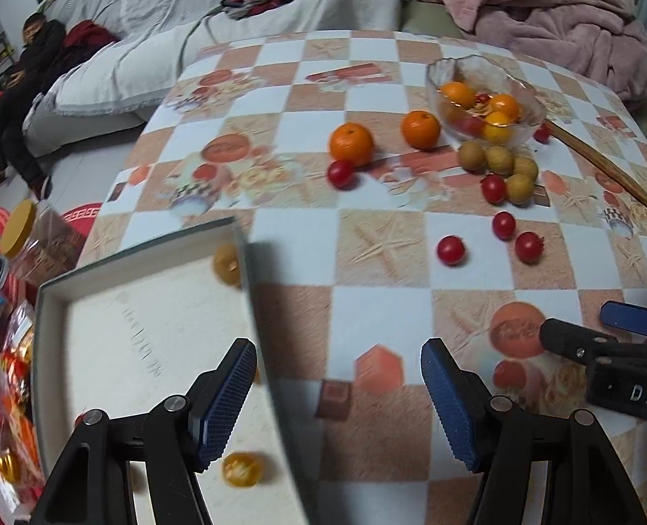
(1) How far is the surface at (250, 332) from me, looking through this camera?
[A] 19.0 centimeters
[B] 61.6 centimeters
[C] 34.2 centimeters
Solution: [A]
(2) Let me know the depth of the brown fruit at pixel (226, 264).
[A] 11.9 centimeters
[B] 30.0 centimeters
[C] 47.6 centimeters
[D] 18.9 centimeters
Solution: [D]
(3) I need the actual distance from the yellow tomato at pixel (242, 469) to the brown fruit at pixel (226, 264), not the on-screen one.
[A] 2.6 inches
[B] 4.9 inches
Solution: [B]
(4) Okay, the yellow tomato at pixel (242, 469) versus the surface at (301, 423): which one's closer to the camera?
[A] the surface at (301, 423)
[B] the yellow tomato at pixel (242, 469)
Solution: [B]
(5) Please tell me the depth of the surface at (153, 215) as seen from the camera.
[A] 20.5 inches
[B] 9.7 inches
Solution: [B]
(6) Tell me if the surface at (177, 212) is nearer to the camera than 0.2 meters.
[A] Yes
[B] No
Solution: [B]
